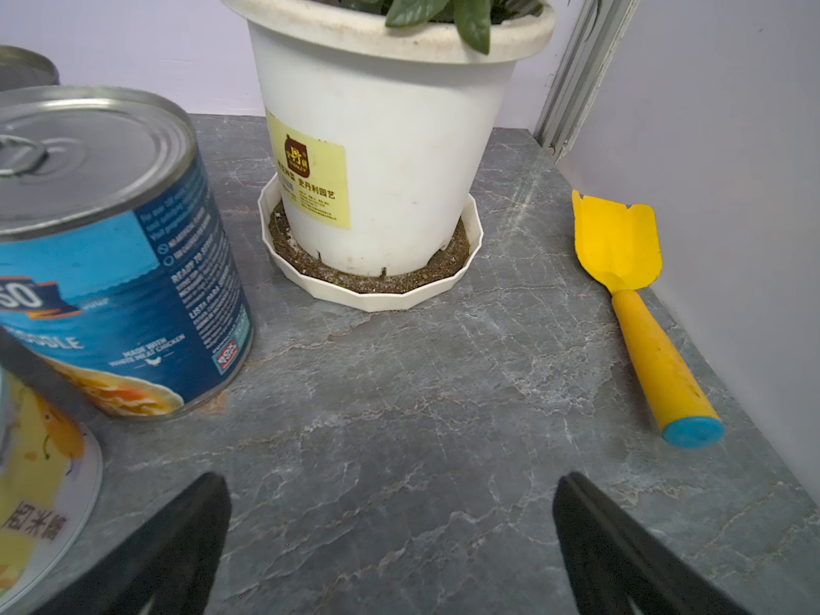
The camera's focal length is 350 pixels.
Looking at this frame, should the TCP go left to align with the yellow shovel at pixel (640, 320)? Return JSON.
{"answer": false}
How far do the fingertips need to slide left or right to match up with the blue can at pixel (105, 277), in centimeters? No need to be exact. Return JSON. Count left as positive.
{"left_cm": 9}
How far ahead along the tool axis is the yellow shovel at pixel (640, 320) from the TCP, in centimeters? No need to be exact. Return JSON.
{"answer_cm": 13}
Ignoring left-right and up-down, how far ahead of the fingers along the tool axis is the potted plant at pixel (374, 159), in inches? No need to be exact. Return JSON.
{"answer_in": 5}
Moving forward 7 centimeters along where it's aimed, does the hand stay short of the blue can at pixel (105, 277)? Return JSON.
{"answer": false}
